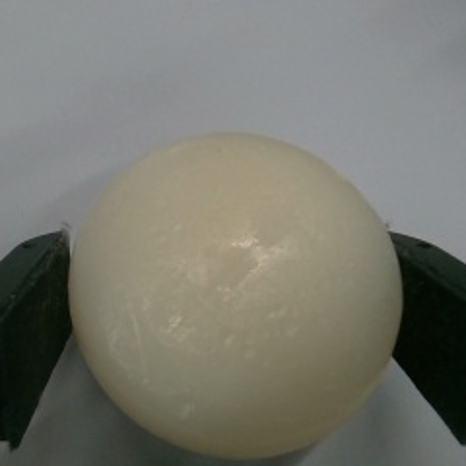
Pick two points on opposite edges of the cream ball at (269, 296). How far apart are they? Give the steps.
Physical span ≈ 6.0 cm
Edges: (70, 296), (400, 296)
Span in the image = 400 - 70 = 330 px
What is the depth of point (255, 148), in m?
0.082
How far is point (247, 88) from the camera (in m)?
0.146
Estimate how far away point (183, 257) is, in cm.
7.1
